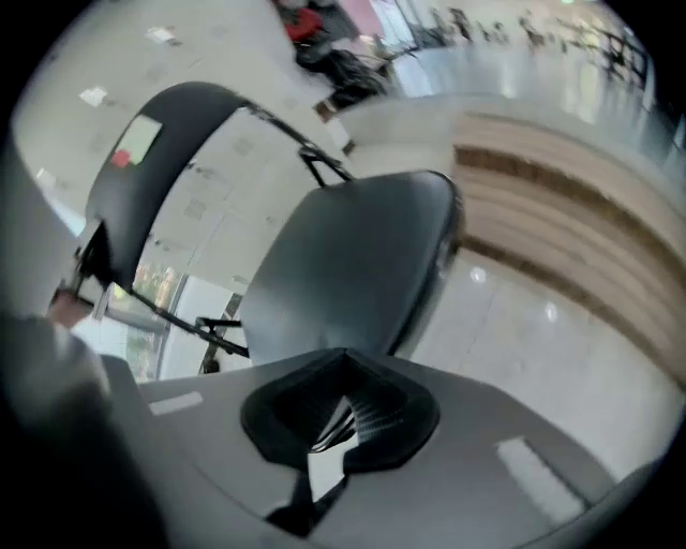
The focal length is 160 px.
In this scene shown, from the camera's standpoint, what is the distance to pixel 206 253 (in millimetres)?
500

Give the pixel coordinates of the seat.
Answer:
(343, 269)

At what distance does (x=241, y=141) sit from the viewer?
43.3cm

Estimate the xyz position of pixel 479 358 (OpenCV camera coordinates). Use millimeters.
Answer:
(505, 343, 471)

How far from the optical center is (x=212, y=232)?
1.618 feet

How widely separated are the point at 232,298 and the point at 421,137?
1.759 m

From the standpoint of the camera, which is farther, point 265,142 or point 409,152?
point 409,152

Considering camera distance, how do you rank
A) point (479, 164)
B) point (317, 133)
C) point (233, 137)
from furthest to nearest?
point (317, 133) → point (479, 164) → point (233, 137)

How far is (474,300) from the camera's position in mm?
551

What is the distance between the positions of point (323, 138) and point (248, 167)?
1.316 feet

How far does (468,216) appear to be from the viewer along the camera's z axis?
0.481 m

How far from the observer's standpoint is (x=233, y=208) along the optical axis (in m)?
0.520

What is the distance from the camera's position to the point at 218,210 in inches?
18.94

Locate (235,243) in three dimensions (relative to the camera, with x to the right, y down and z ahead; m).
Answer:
(-0.457, -0.104, 0.576)

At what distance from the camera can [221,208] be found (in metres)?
0.487

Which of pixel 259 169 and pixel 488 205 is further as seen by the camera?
pixel 259 169

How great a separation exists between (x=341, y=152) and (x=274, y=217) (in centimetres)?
51.2

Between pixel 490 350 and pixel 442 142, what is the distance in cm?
115.1
